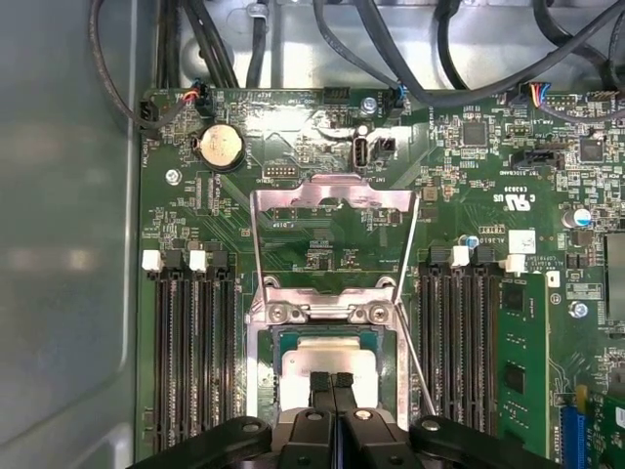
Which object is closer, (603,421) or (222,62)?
(603,421)

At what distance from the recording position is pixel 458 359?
7.10 inches

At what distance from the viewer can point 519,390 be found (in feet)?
0.530

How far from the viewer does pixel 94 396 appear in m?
0.151

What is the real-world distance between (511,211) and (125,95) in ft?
0.622

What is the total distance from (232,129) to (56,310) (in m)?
0.104

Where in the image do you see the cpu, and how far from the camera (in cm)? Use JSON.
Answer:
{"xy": [304, 358], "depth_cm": 17.4}

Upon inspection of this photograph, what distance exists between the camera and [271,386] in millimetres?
180

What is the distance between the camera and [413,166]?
18.7cm

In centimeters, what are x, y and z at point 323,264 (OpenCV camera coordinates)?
(0.6, 1.2, 18.5)

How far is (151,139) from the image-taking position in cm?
18.6

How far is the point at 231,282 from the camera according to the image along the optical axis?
0.182 m

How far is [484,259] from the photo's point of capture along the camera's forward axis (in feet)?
0.547

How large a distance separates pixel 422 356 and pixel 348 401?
0.209ft

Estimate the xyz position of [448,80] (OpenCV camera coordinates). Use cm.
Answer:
(7.3, -8.3, 20.2)

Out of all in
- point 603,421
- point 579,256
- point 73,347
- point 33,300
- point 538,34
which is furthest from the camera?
point 538,34

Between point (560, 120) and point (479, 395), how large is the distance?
0.139 meters

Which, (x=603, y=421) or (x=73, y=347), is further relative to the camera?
(x=603, y=421)
